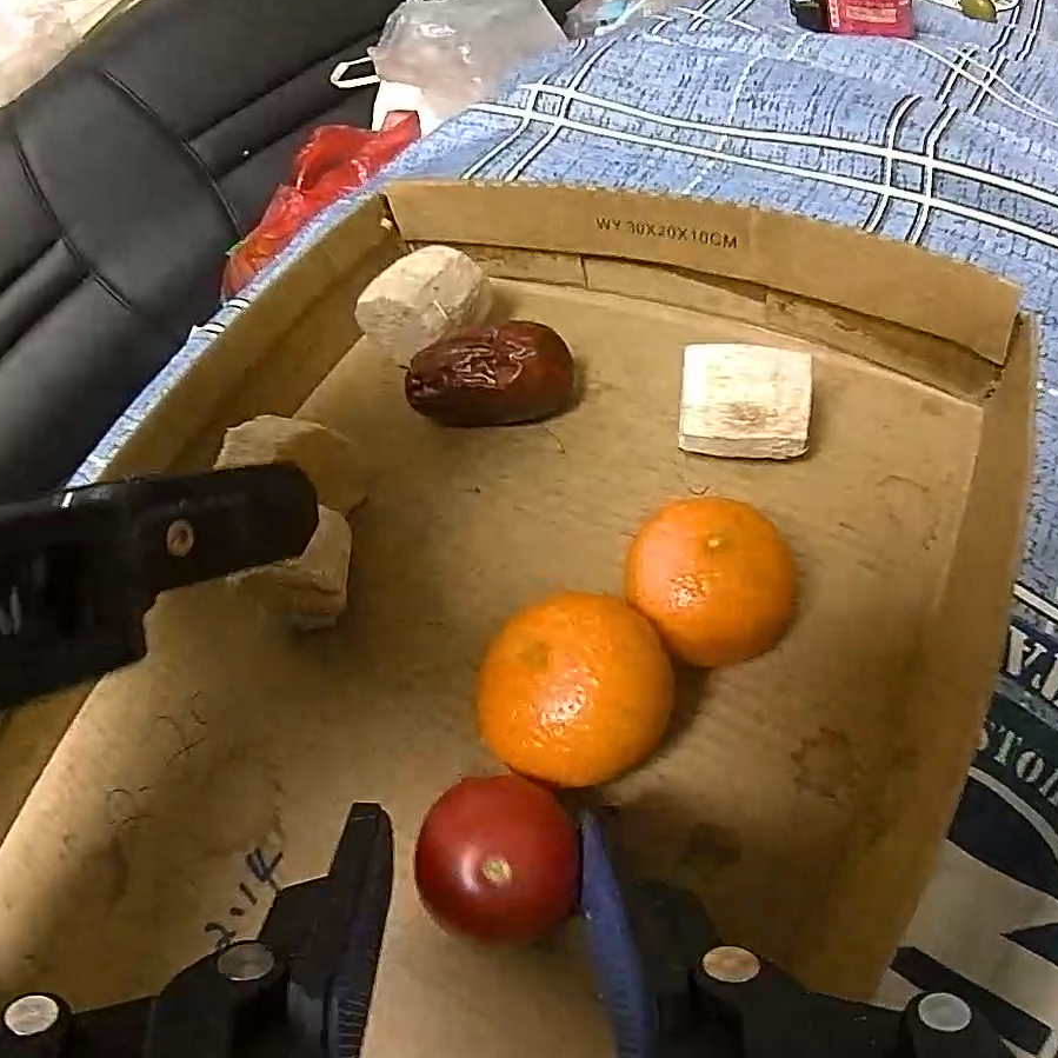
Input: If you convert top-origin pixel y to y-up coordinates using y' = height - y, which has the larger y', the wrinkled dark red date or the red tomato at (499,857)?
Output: the wrinkled dark red date
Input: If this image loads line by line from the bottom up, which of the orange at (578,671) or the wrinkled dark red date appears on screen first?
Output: the orange
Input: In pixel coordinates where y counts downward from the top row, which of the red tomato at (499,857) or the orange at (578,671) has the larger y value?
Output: the red tomato
